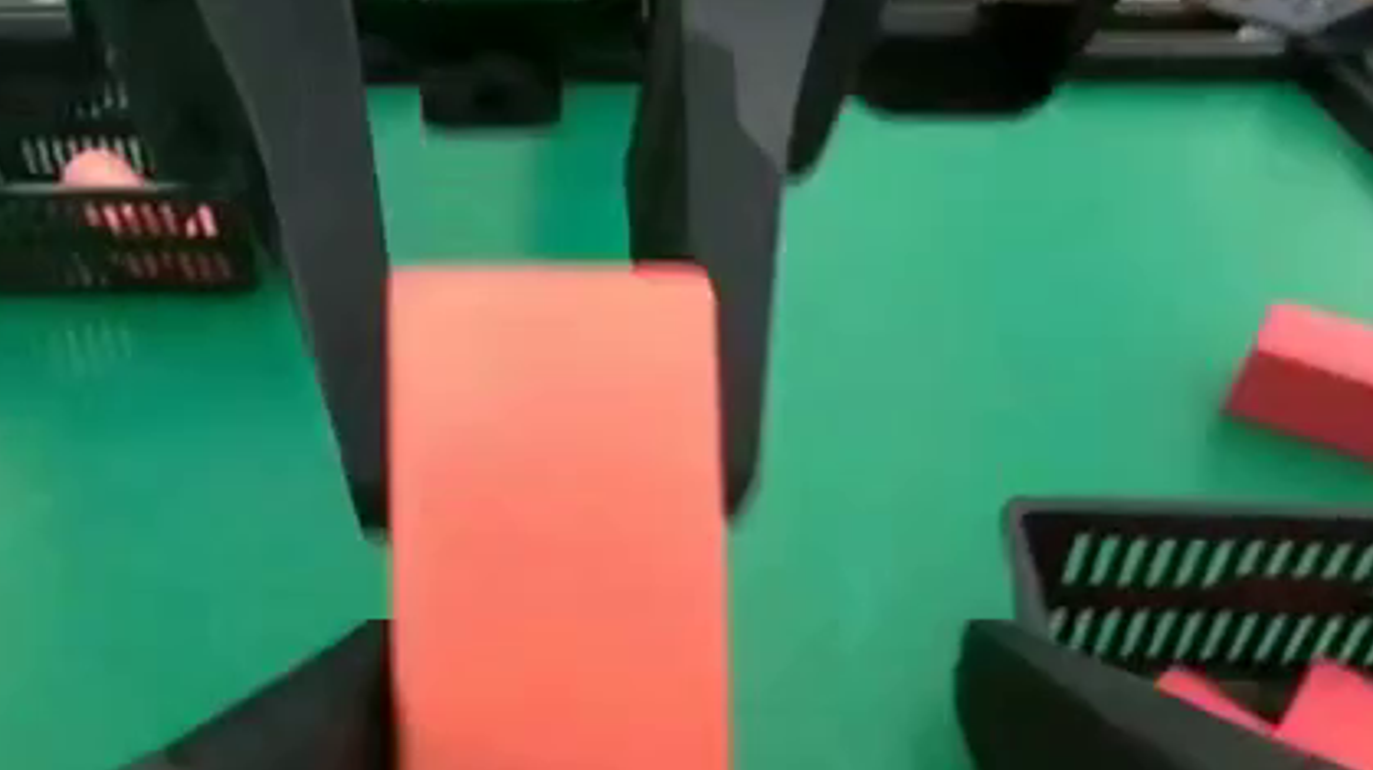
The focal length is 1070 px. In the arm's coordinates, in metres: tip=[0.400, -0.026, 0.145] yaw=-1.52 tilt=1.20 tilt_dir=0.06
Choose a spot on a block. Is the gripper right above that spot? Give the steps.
Block: at (561, 611)
Spot straight below the gripper: (685, 662)
Error right in the image ≈ -0.012 m
Error up in the image ≈ -0.010 m, ignoring height (the point only appears above the landing spot because of the viewpoint)
Image right, in the arm's axes = (cos(yaw), sin(yaw)) = (cos(-1.52), sin(-1.52)) = (0.051, -0.999)
Image up, in the arm's axes = (-sin(yaw), cos(yaw)) = (0.999, 0.051)
Move = error right × image right + error up × image up = -0.012 × (0.051, -0.999) + (-0.010) × (0.999, 0.051) = (-0.011, 0.011) m
Target = tip + move = (0.400, -0.026) + (-0.011, 0.011) = (0.389, -0.015) m
Length of the move = √((-0.011)² + 0.011²) = 0.016 m
Lined up (within 0.02 m)? 0.016 < 0.02, so yes
